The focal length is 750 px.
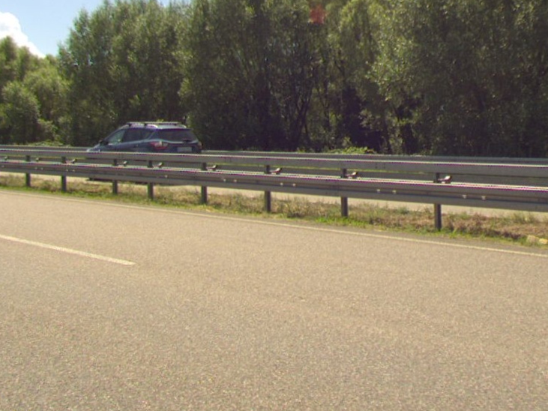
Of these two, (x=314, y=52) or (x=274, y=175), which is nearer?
(x=274, y=175)

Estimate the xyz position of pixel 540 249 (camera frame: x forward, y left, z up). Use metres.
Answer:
(9.49, -3.43, -0.55)

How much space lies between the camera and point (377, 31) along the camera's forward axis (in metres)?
35.5

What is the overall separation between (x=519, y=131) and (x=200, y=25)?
1990 cm

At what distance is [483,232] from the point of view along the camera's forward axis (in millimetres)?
11022

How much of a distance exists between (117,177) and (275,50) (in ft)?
80.3

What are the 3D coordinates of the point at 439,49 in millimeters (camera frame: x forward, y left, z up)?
(28980, -6601, 6005)

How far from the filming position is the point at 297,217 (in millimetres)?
13701

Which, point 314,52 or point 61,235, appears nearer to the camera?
point 61,235

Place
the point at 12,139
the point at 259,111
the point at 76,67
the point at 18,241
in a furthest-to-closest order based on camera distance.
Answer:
the point at 12,139, the point at 76,67, the point at 259,111, the point at 18,241

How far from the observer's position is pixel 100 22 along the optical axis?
5243 cm

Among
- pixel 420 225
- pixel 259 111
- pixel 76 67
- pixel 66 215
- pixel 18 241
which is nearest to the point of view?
pixel 18 241

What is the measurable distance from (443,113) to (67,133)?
31.1 metres

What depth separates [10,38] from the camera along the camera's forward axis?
63558 millimetres

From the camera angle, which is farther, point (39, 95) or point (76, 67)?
point (39, 95)

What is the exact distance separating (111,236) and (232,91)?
102 ft

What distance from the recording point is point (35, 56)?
6484 cm

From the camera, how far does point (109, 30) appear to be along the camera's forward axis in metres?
52.5

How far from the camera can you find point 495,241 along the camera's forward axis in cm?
1033

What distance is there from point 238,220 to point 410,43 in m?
17.9

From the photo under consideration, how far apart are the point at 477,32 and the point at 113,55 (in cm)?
3047

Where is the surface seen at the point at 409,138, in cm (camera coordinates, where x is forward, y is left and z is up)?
(3987, -733, 351)

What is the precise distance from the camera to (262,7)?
1571 inches
